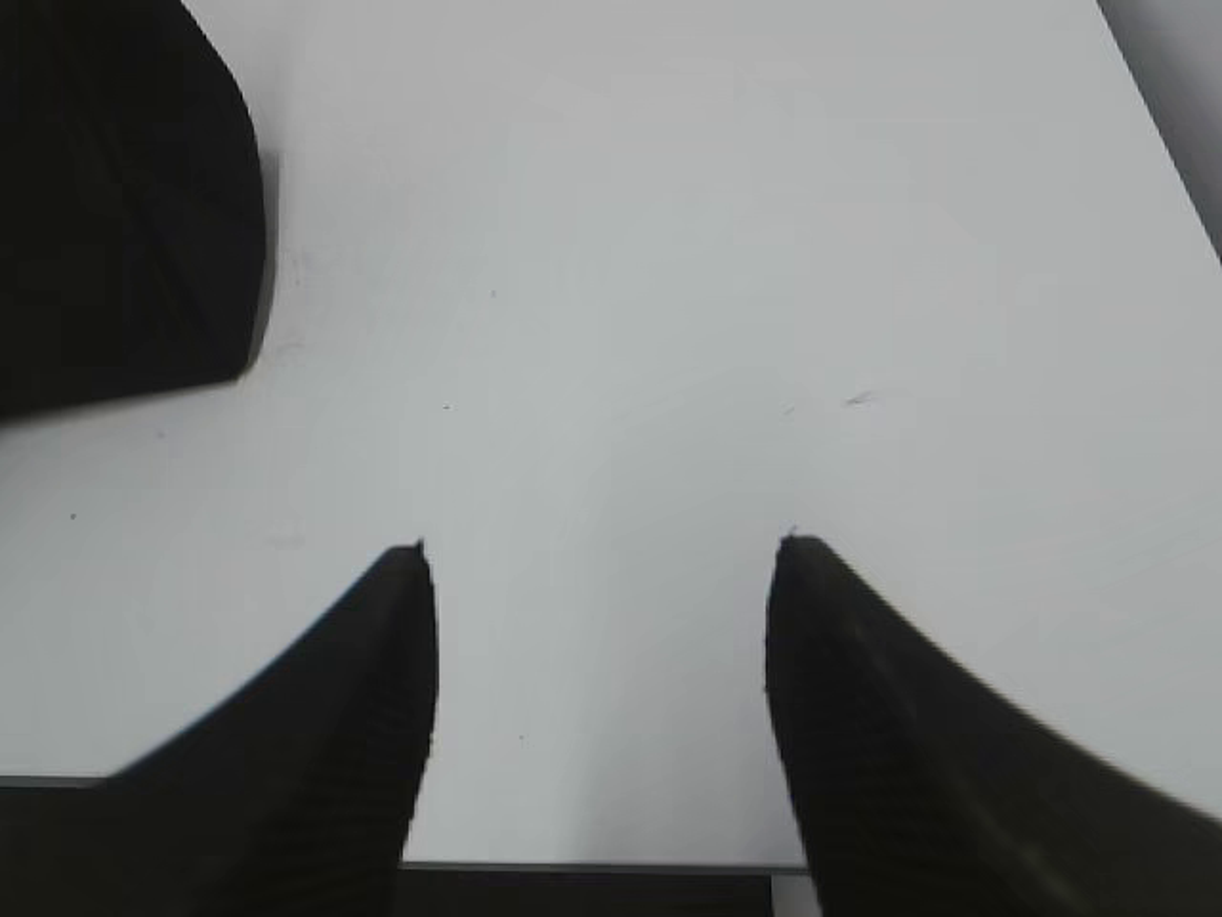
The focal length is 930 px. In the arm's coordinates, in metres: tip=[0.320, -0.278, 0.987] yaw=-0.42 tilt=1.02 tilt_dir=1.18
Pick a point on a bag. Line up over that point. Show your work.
Bag: pixel (115, 191)
Where the gripper would land: (626, 886)
Offset right in the image: about -0.175 m
Offset up in the image: about 0.213 m
Image right, in the arm's axes = (cos(yaw), sin(yaw)) = (cos(-0.42), sin(-0.42)) = (0.913, -0.408)
Image up, in the arm's axes = (-sin(yaw), cos(yaw)) = (0.408, 0.913)
Move = offset right * image right + offset up * image up = -0.175 * (0.913, -0.408) + 0.213 * (0.408, 0.913) = (-0.073, 0.266) m
Goal = tip + move = (0.320, -0.278) + (-0.073, 0.266) = (0.247, -0.012) m
Distance to move = sqrt((-0.073)^2 + 0.266^2) = 0.276 m
Lined up before the move (within 0.02 m)? 0.276 >= 0.02, so no
